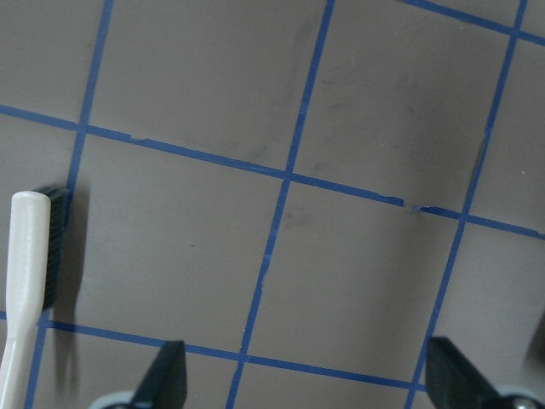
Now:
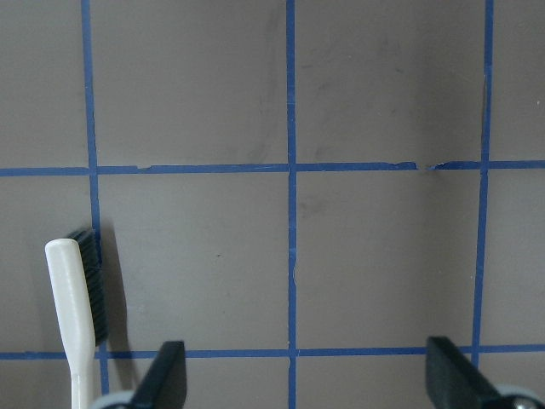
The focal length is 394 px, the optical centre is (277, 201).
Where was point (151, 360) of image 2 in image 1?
[95, 337]
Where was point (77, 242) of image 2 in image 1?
[49, 199]
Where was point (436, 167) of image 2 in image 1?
[421, 208]
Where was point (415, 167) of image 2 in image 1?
[402, 204]
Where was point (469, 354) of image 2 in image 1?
[406, 390]
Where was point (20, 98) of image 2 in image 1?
[21, 31]
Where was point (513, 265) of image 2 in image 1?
[466, 315]
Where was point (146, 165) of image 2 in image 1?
[140, 137]
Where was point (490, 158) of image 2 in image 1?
[470, 212]
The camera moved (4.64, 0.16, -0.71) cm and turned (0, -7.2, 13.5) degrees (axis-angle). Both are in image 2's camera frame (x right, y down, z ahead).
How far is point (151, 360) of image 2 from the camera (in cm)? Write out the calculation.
Same point in image 1: (95, 337)
Lens distortion: small
With the camera's turn undone = (95, 337) rotated by (0, 7.2, -13.5) degrees = (186, 363)
Disparity in x = 186 - 151 = 35 px
Pixels from centre = 186 - 277 = -91 px
Depth = (focal length · move right - pixels from centre · move ahead) / disparity = (394 · 4.64 - (-91) · (-0.71)) / 35 = (1828.16 - 64.61) / 35 = 1763.55 / 35 = 50.4 cm
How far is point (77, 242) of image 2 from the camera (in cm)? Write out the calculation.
Same point in image 1: (49, 199)
Lens distortion: small
With the camera's turn undone = (49, 199) rotated by (0, 7.2, -13.5) degrees = (116, 244)
Disparity in x = 116 - 77 = 39 px
Pixels from centre = 116 - 277 = -161 px
Depth = (focal length · move right - pixels from centre · move ahead) / disparity = (394 · 4.64 - (-161) · (-0.71)) / 39 = (1828.16 - 114.31) / 39 = 1713.85 / 39 = 43.9 cm
